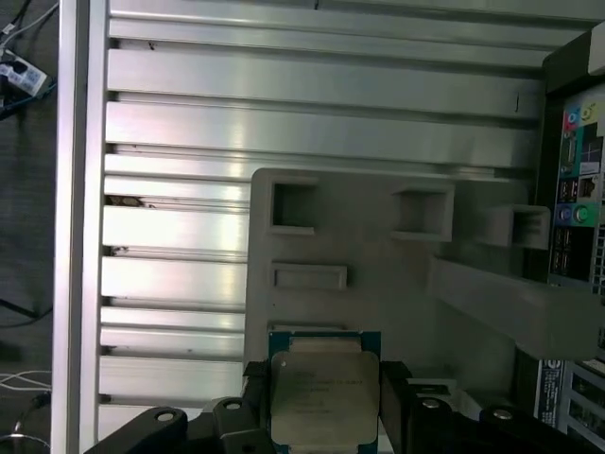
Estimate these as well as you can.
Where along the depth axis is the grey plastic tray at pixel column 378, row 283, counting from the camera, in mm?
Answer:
291 mm
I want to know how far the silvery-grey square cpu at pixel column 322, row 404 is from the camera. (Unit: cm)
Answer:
14.2 cm
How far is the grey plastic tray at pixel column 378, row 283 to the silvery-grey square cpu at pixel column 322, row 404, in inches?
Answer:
6.3 in
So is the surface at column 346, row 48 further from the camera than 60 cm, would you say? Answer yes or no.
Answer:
No
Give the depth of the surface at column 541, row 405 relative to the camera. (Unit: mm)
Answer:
290 mm
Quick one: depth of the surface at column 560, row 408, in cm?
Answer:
28.9 cm
